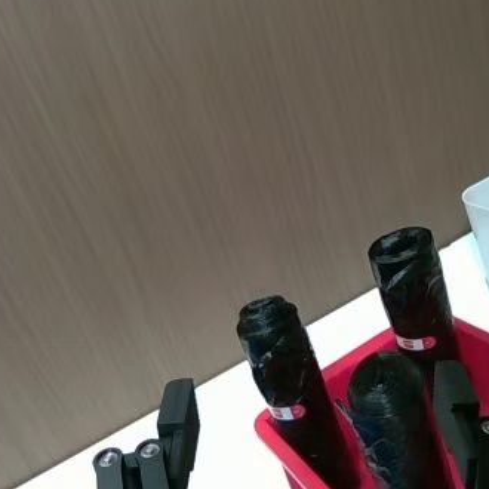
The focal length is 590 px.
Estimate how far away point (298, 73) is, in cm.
58.6
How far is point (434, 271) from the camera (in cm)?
39.1
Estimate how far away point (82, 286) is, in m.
0.527
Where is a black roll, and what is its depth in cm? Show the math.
Position in the image: (274, 338)
Edge pixels: (269, 411), (326, 390)
Size in the image = sqrt((326 - 269)^2 + (411 - 390)^2) = 61 px
Real size: about 4.0 cm
Distance from the camera = focal length * real size / size in the image = 590 * 4.0 / 61 = 38.7 cm
